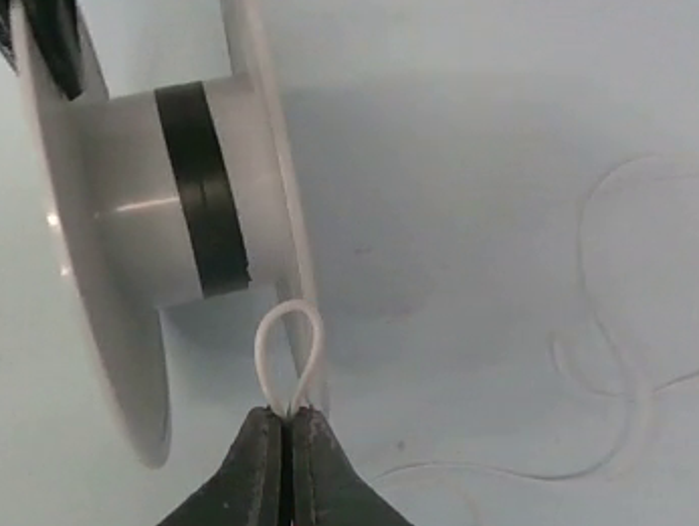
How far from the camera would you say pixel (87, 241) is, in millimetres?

249mm

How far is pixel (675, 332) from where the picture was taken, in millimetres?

458mm

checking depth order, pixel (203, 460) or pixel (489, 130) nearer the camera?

Pixel (203, 460)

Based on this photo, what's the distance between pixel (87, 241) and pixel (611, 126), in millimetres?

340mm

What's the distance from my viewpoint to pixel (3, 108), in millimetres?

406mm

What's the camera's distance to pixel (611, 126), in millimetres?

482mm

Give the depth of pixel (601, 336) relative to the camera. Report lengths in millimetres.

447mm

